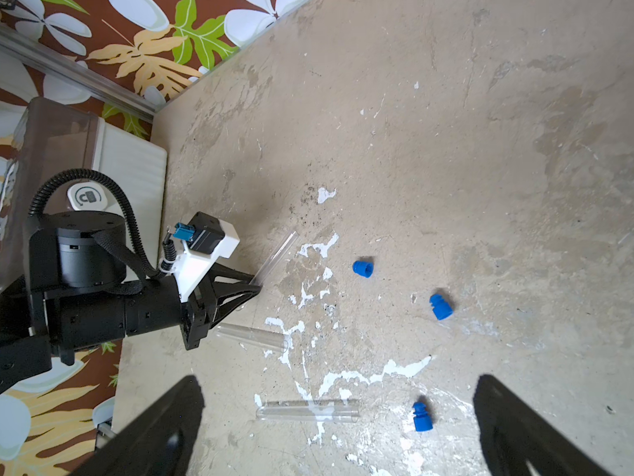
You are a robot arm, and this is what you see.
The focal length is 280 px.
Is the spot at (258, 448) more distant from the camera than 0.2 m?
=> yes
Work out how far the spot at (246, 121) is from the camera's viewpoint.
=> The spot at (246, 121) has a depth from the camera of 50.5 cm.
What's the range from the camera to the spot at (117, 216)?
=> From the lens, the spot at (117, 216) is about 30.3 cm away.
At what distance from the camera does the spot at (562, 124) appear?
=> The spot at (562, 124) is at a depth of 22.1 cm.
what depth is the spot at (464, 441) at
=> From the lens, the spot at (464, 441) is about 23.4 cm away.
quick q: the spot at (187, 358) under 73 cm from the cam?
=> yes
